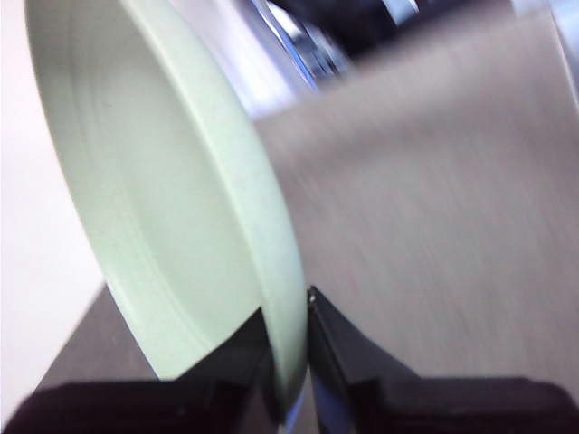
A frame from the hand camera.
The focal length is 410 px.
Query: For this photo, is the pale green plate seen at (173, 208) or the point at (249, 21) closer to the camera?
Result: the pale green plate seen at (173, 208)
Query: How far does the camera sit from the point at (479, 295)? Roughly is fine. Say it as you would aloud.
Result: thirty-seven centimetres
Query: What is the distance between the camera and the point at (460, 216)? Roughly is fine. Say it as you would aloud.
Result: forty-three centimetres
Query: Does the point at (200, 297) lie farther from the camera than the point at (226, 143)? Return a boolean.
Result: true
Query: Identify the one closer to the camera: the point at (290, 354) or the point at (420, 284).
Result: the point at (290, 354)
Query: Length of the straight line joining the point at (249, 21) and the pale green plate seen at (173, 208)? Roughly is fine. Say it as you would aloud.
Result: one hundred thirty-two centimetres
